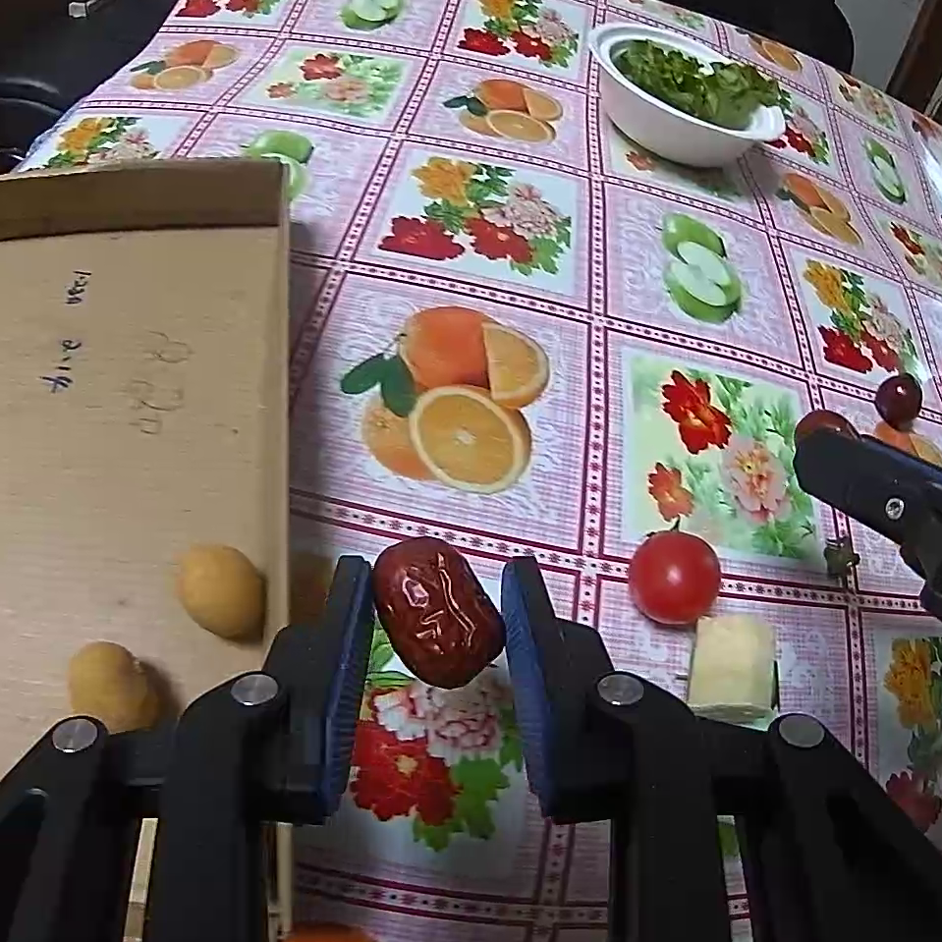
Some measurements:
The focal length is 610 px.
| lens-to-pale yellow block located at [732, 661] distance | 160mm |
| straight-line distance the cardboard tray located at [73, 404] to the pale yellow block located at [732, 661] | 252mm |
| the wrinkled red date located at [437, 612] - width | 21mm |
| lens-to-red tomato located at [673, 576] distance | 178mm |
